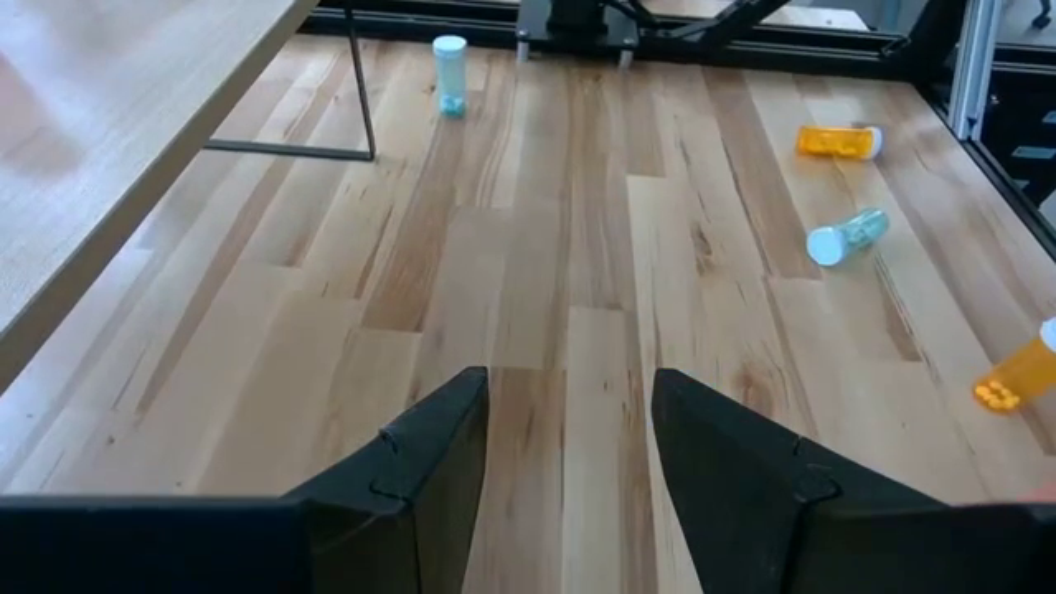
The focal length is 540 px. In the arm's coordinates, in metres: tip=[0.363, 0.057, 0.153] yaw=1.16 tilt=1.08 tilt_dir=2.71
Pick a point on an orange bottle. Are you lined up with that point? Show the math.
Orange bottle: pixel (1020, 377)
Spot straight below the gripper: below the picture
Gap right in the picture: about 0.268 m
Gap up in the picture: about 0.108 m
Picture right, in the arm's axes = (cos(yaw), sin(yaw)) = (cos(1.16), sin(1.16)) = (0.399, 0.917)
Picture up, in the arm's axes = (-sin(yaw), cos(yaw)) = (-0.917, 0.399)
Move = gap right * picture right + gap up * picture up = 0.268 * (0.399, 0.917) + 0.108 * (-0.917, 0.399) = (0.008, 0.289) m
Goal = tip + move = (0.363, 0.057) + (0.008, 0.289) = (0.371, 0.346) m
Length of the move = sqrt(0.008^2 + 0.289^2) = 0.289 m
Lined up (within 0.02 m)? 0.289 >= 0.02, so no
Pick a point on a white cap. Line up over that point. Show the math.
White cap: pixel (827, 245)
Spot straight below the gripper: below the picture
Gap right in the picture: about 0.201 m
Gap up in the picture: about 0.218 m
Picture right, in the arm's axes = (cos(yaw), sin(yaw)) = (cos(1.16), sin(1.16)) = (0.399, 0.917)
Picture up, in the arm's axes = (-sin(yaw), cos(yaw)) = (-0.917, 0.399)
Move = gap right * picture right + gap up * picture up = 0.201 * (0.399, 0.917) + 0.218 * (-0.917, 0.399) = (-0.120, 0.271) m
Goal = tip + move = (0.363, 0.057) + (-0.120, 0.271) = (0.243, 0.328) m
Length of the move = sqrt((-0.120)^2 + 0.271^2) = 0.296 m
Lined up to begin with (within 0.02 m)? 0.296 >= 0.02, so no
